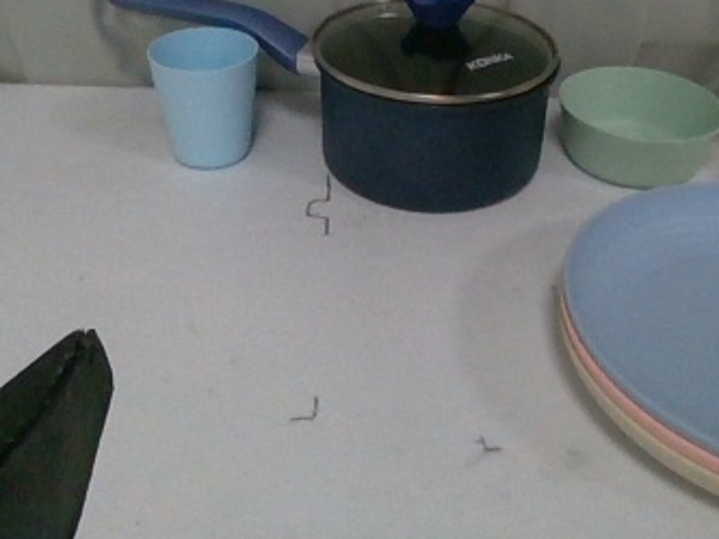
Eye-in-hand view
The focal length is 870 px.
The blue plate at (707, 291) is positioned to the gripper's right.
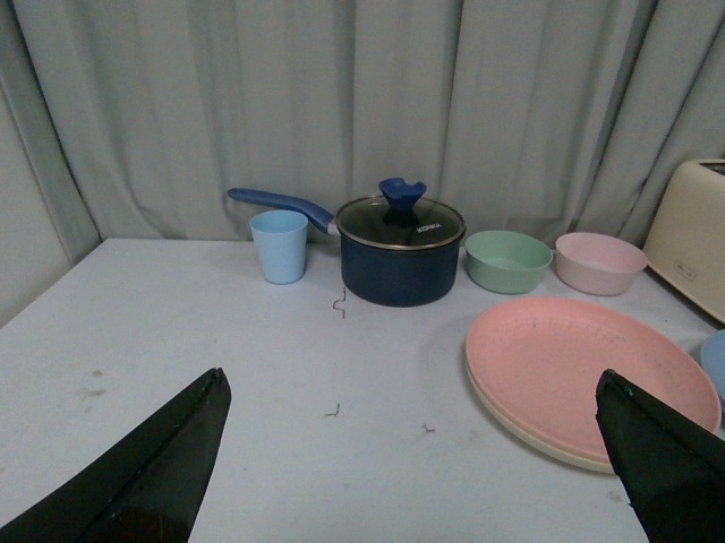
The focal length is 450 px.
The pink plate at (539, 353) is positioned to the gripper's right.
